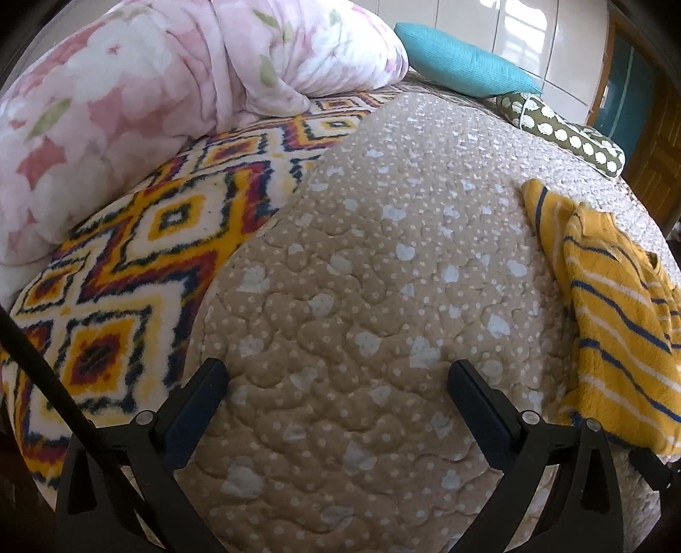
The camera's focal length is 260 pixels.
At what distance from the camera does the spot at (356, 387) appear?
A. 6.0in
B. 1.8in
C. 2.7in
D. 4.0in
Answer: D
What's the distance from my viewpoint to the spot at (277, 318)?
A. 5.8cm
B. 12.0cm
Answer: B
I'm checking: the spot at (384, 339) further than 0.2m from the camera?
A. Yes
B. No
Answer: B
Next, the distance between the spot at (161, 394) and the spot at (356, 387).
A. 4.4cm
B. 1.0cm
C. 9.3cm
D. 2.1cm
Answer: C
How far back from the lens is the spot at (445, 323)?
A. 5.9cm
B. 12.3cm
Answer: B
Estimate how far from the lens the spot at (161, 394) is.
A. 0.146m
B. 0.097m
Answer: B
